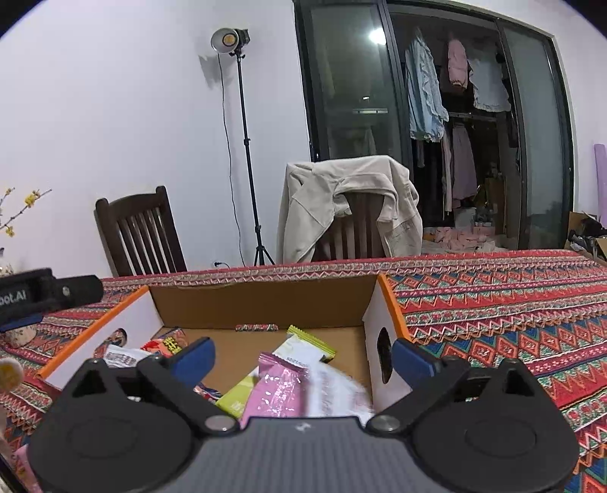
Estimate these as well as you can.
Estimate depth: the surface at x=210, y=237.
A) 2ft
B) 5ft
B)
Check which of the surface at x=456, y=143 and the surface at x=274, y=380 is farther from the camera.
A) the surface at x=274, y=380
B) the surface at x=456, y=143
B)
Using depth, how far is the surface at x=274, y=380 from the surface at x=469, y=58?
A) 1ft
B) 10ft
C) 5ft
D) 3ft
B)
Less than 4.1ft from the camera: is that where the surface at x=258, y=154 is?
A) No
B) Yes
A)
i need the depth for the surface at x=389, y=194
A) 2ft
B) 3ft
B)
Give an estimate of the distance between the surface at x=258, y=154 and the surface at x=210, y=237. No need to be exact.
2ft.
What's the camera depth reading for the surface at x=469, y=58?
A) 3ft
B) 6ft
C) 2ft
B)
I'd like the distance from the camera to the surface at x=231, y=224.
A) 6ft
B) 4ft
A)
